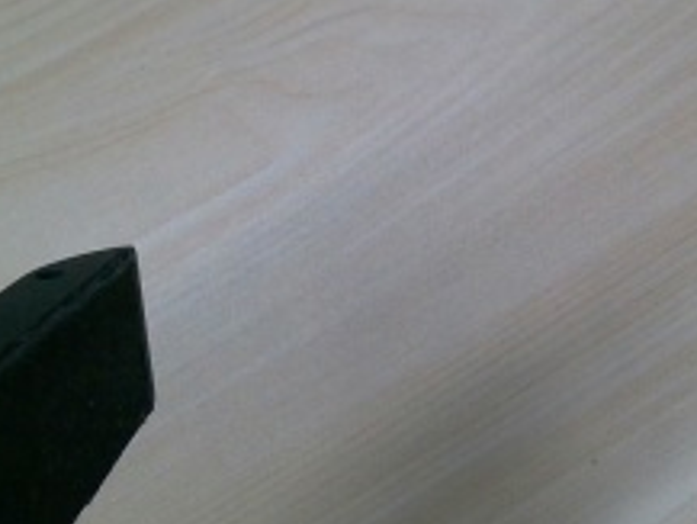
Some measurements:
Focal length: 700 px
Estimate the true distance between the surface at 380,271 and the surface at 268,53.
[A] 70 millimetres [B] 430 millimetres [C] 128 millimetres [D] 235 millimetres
A
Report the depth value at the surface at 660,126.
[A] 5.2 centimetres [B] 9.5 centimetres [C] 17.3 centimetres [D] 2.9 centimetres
C
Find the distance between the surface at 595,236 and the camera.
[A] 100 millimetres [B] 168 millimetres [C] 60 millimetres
B
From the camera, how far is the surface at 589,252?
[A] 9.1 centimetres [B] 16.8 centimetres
B
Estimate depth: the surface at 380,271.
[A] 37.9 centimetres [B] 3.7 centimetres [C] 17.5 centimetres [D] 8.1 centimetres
C
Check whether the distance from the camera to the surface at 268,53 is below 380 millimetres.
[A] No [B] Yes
B
